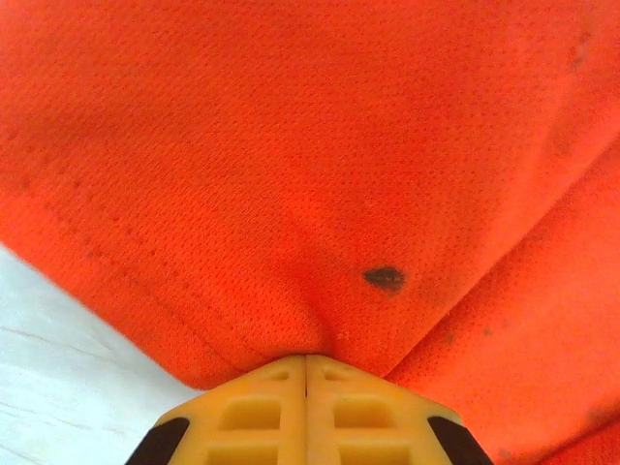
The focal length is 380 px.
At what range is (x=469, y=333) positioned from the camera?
89 mm

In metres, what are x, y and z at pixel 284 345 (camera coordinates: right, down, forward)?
(-0.005, 0.025, 0.085)

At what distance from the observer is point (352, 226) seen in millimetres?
81

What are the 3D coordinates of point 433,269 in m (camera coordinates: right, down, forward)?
(0.028, 0.008, 0.081)

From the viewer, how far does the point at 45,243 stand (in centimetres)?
8.1

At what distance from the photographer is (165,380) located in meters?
0.095

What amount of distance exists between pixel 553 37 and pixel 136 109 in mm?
81

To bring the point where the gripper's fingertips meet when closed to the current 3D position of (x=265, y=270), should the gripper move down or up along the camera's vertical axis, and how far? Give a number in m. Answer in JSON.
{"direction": "up", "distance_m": 0.027}

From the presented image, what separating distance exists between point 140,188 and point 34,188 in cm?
2.2

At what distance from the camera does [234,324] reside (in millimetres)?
84

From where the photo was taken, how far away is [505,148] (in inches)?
2.95

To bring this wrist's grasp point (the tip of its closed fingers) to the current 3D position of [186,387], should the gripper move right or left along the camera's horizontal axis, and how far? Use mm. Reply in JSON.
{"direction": "left", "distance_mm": 31}

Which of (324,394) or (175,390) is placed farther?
(175,390)

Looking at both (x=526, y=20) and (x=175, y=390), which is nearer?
(x=526, y=20)

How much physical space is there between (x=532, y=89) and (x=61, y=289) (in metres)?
0.106

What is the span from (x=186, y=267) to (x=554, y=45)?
0.085 metres

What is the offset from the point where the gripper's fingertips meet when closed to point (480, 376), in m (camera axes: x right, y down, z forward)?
(0.043, 0.000, 0.002)

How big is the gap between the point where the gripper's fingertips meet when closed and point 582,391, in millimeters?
72

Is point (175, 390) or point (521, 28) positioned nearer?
point (521, 28)

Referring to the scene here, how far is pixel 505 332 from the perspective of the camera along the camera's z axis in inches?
3.49

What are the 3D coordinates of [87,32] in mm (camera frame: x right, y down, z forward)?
(-40, -38, 70)

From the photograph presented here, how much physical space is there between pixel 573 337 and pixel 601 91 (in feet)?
0.189

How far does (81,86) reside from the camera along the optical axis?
0.073 meters

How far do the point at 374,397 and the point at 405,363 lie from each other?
24mm

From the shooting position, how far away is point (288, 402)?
0.226 ft
